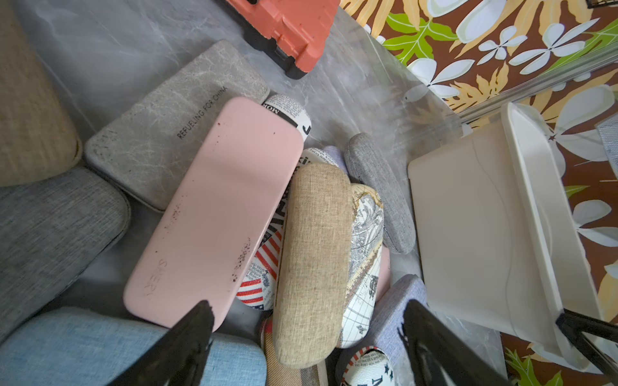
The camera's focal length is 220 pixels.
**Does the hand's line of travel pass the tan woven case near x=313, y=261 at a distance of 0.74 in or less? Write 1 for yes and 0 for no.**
0

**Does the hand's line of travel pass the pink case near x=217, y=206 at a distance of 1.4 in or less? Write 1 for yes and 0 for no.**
0

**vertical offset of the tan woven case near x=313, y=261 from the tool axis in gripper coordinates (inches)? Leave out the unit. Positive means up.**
-1.5

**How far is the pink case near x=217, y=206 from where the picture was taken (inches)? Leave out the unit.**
6.2

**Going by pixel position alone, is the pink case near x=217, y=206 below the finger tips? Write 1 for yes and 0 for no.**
0

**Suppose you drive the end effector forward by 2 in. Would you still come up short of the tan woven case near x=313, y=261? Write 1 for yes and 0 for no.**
1

